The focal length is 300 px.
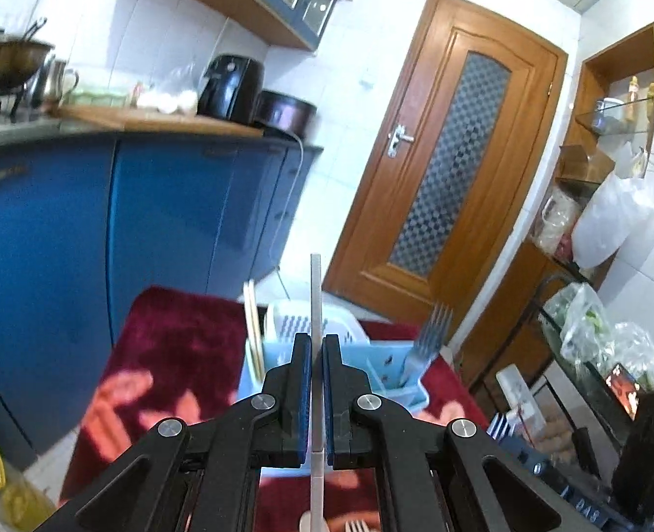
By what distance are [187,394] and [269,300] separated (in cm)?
124.6

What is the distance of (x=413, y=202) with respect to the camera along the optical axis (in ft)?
4.96

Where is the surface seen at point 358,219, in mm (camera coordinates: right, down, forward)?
(170, -250, 1613)

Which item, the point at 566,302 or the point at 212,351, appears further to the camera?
the point at 566,302

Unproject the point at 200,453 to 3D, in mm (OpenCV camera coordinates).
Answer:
(-33, 49, 63)

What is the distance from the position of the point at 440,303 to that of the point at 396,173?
769 millimetres

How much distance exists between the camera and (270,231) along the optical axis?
1464 millimetres

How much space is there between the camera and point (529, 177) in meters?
1.29

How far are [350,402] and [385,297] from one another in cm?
166.7

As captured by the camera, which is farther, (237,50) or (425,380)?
(237,50)

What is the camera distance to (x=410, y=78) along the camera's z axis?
1293mm

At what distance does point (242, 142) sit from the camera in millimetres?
881

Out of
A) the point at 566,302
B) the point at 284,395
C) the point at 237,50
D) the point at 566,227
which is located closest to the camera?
the point at 284,395

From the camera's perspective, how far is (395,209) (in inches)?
60.89

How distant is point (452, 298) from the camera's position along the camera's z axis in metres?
1.62

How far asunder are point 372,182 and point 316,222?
0.39 m

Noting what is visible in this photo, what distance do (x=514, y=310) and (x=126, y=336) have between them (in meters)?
1.41

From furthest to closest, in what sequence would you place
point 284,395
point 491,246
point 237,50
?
1. point 491,246
2. point 237,50
3. point 284,395

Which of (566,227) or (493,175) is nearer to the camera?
(566,227)

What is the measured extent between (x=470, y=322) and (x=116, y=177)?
5.654 ft

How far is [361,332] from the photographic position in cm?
40.3

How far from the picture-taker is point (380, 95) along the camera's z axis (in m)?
1.39

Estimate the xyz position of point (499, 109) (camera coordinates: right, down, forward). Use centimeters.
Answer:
(90.3, -80.7, 123.2)
